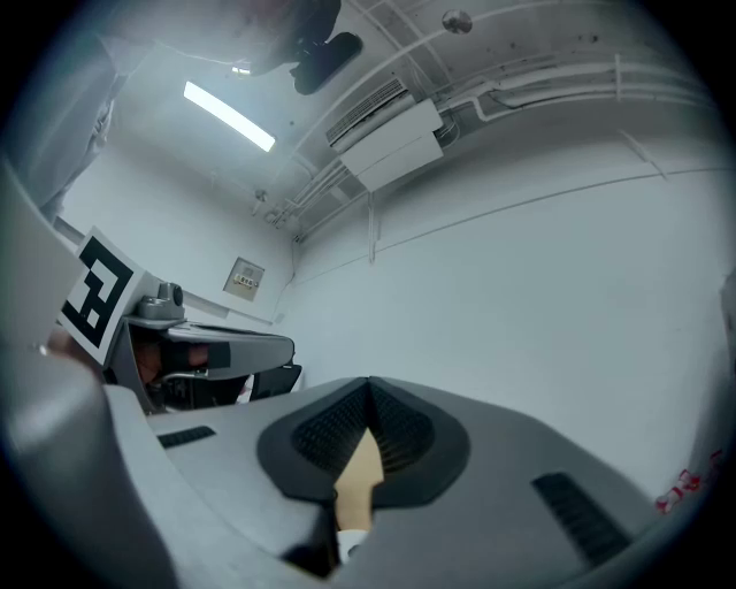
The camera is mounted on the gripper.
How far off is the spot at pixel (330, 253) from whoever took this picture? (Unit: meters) The camera is 1.987 m from the spot at pixel (330, 253).
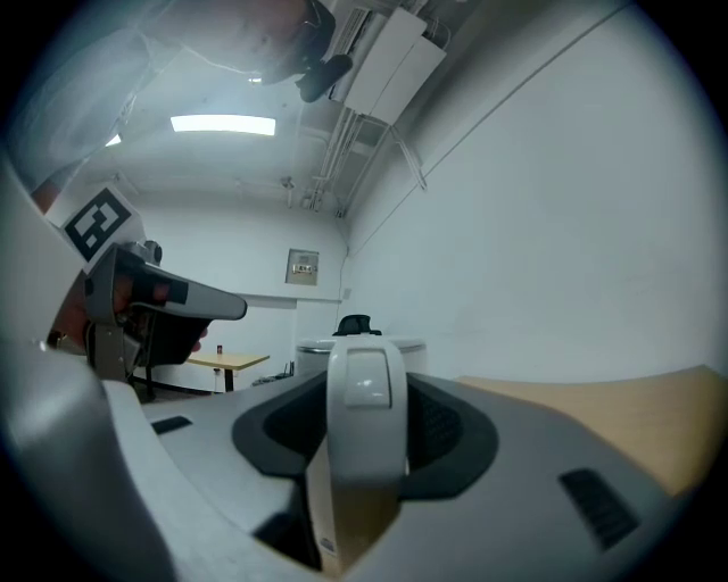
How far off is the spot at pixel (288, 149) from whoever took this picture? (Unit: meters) The camera is 1.528 m from the spot at pixel (288, 149).
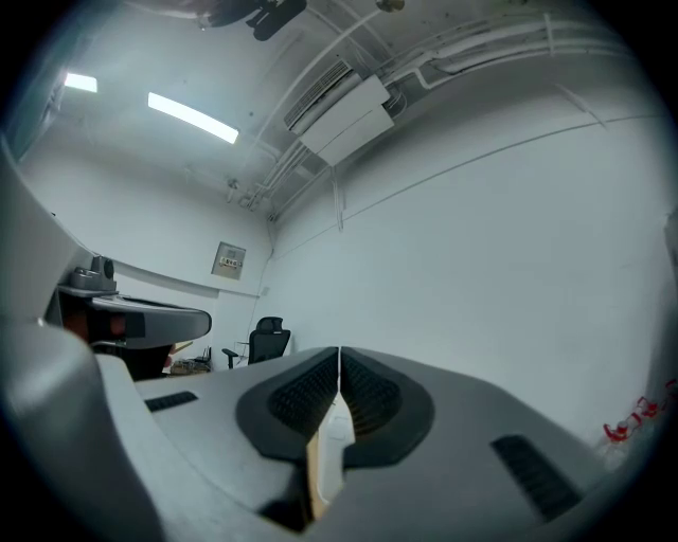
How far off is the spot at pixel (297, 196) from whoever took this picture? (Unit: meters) The camera is 2.185 m from the spot at pixel (297, 196).
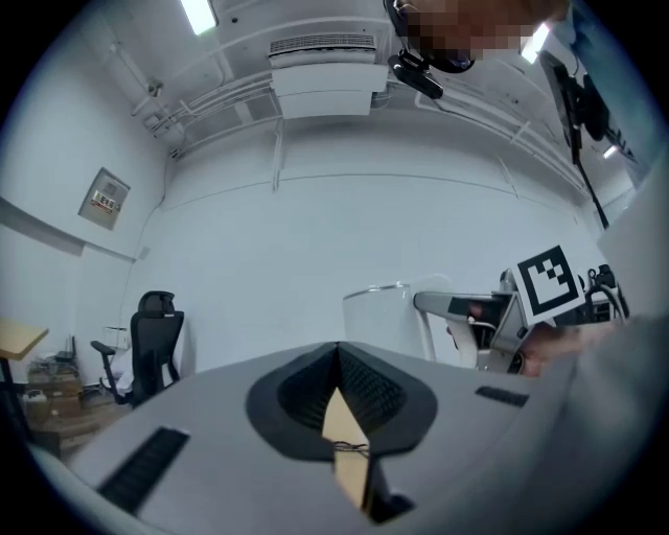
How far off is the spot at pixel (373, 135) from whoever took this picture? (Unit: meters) The camera is 1.216 m from the spot at pixel (373, 135).
